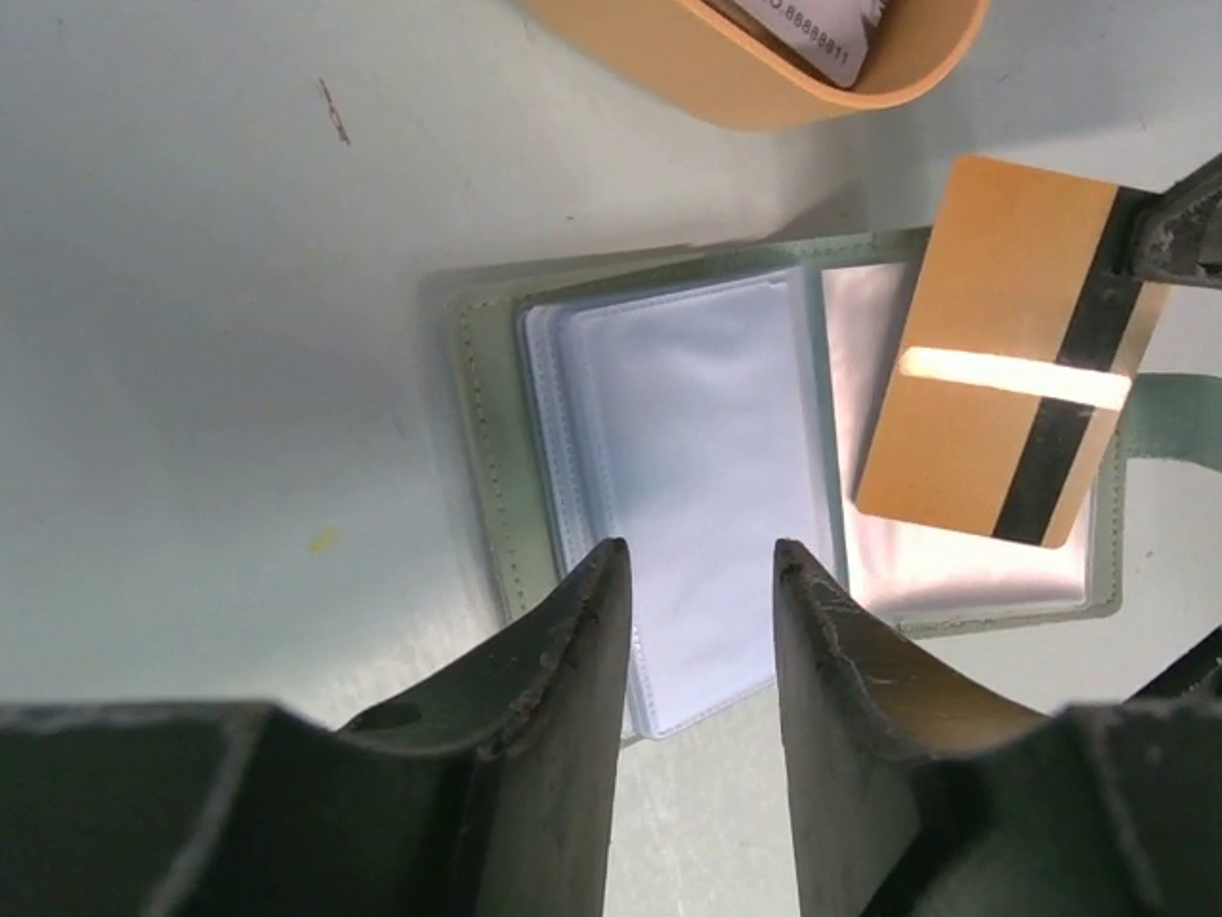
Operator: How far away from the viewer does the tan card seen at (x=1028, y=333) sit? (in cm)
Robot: Its depth is about 17.9 centimeters.
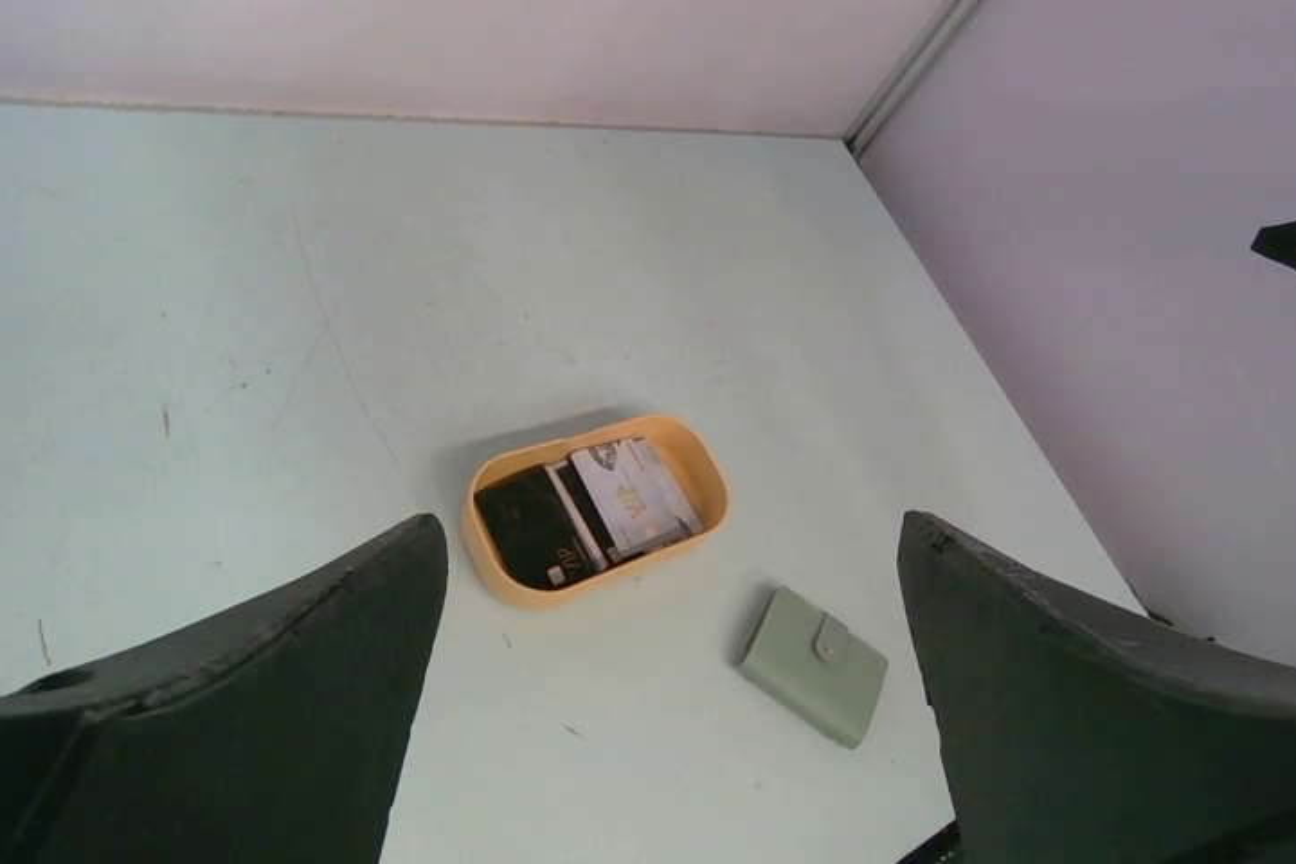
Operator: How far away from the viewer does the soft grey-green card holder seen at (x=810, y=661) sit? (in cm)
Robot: Its depth is about 56.3 centimeters.
